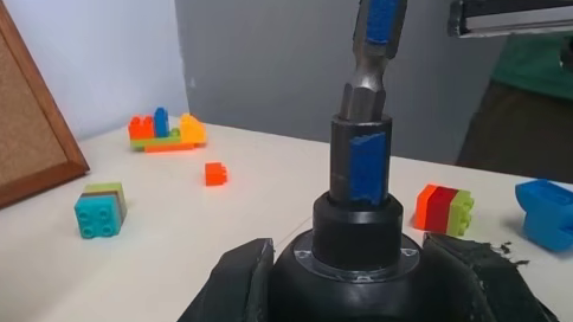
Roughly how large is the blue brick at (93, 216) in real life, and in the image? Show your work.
Real size ≈ 3.5 cm
Opposite edges: (77, 218), (120, 213)
Apparent size = √((120 - 77)² + (218 - 213)²) = 43 px
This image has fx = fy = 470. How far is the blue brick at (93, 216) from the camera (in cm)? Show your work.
Depth = focal length · real size / apparent size = 470 · 3.5 / 43 = 38.3 cm
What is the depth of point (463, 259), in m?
0.079
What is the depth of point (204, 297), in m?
0.074
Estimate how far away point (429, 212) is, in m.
0.386
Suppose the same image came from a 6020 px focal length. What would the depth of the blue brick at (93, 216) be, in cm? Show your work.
Depth = focal length · real size / apparent size = 6020 · 3.5 / 43 = 490.0 cm
